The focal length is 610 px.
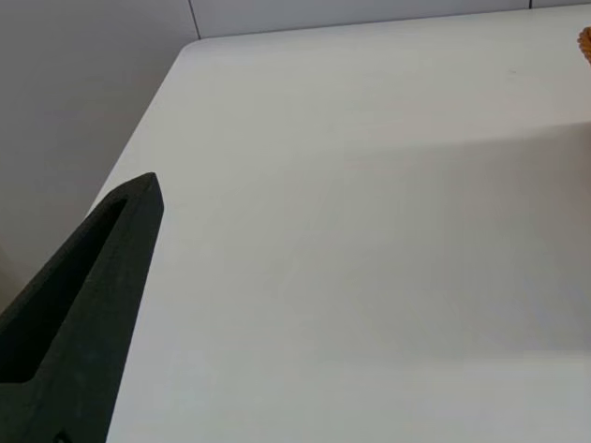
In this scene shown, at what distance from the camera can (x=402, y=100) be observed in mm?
558

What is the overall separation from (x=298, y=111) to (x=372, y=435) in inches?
13.22

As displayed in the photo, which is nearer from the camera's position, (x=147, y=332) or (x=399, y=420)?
(x=399, y=420)

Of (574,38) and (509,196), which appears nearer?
(509,196)

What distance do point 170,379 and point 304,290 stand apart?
0.10m

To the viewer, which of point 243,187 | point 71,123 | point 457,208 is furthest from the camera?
point 71,123

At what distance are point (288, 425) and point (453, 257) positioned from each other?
15.7 centimetres

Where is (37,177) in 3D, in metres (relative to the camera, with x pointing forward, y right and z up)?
(0.895, -0.363, 0.063)

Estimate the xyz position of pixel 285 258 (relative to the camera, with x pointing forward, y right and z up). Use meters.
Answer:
(0.423, -0.006, -0.025)

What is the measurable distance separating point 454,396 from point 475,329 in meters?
0.05

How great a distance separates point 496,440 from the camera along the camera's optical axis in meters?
0.30

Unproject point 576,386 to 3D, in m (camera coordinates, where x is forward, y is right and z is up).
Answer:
(0.312, 0.152, -0.089)

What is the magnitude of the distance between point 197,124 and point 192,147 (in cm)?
4.0

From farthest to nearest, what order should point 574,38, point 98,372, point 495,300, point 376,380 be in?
1. point 574,38
2. point 495,300
3. point 376,380
4. point 98,372

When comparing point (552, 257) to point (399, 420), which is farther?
point (552, 257)

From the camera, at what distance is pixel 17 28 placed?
0.74 meters

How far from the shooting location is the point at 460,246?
40.4cm

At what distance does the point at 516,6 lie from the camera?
673 millimetres

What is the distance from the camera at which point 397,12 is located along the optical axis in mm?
689

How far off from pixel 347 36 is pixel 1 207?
59.2 centimetres

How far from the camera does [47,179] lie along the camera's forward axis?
2.940 feet

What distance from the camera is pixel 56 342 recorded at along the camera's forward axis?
0.08 meters

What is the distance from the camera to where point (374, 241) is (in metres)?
0.42
